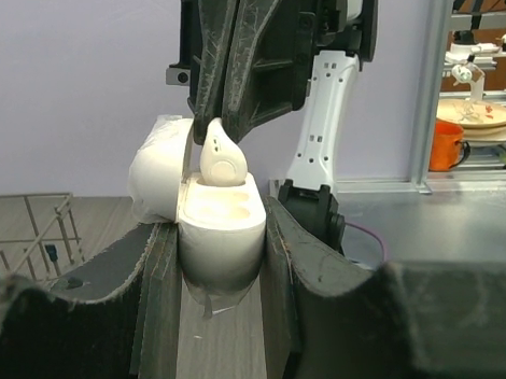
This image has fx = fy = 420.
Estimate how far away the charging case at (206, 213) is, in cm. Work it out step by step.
True span ≈ 5.0 cm
Edge pixels: (148, 138), (256, 276)
Span in the image = sqrt((256 - 148)^2 + (276 - 138)^2) = 175 px
Depth = focal length * true span / span in the image = 420 * 5.0 / 175 = 12.0 cm
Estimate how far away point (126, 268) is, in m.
0.082
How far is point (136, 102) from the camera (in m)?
0.797
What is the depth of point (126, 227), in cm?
74.4
